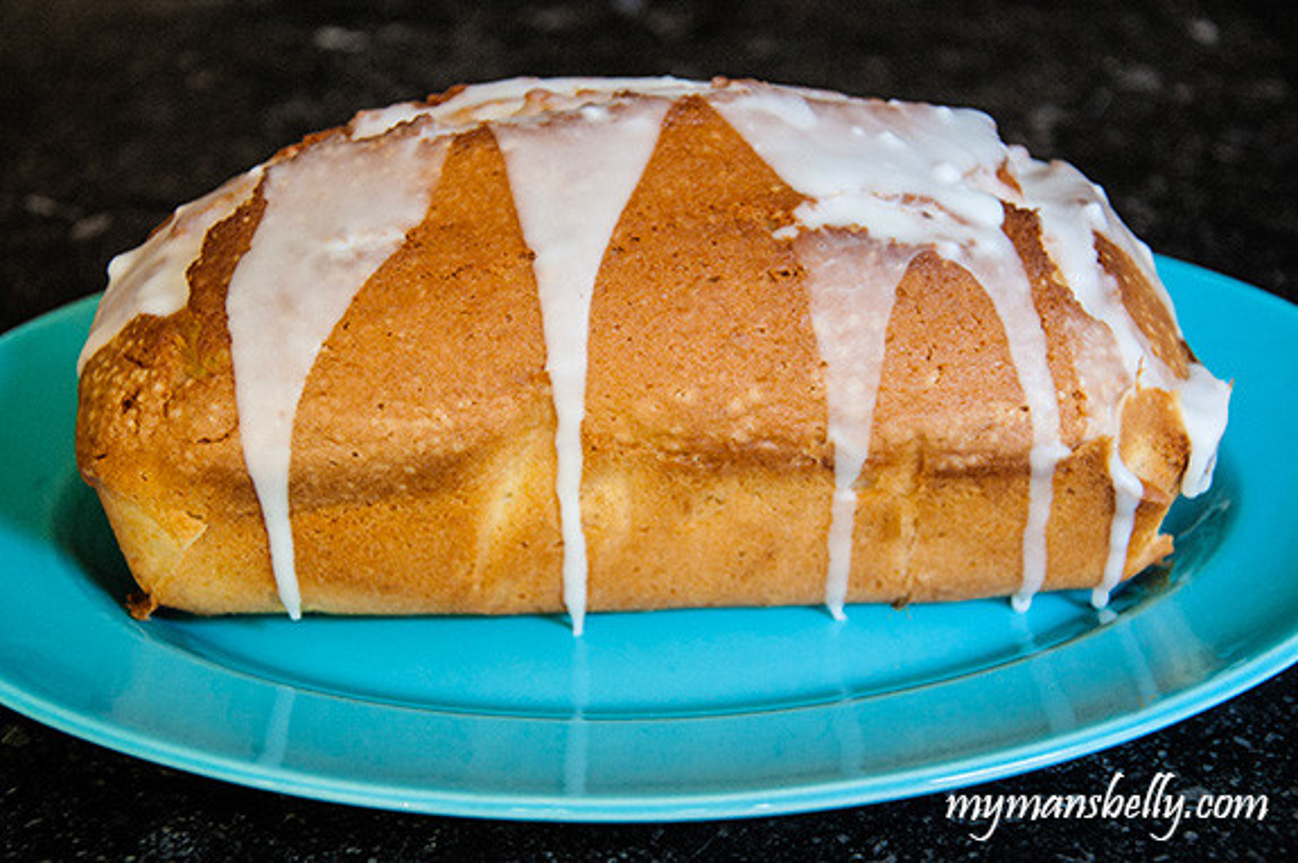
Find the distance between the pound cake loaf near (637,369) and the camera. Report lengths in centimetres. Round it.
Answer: Close to 46 cm.
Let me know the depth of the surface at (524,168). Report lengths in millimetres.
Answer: Somewhere near 476 mm.
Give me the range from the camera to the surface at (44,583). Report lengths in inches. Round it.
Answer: I'd say 19 in.
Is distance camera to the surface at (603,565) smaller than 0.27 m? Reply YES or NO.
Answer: NO
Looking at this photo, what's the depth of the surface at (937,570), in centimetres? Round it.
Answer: I'd estimate 48 cm.
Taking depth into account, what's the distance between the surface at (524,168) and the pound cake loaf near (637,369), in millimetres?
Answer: 48 mm
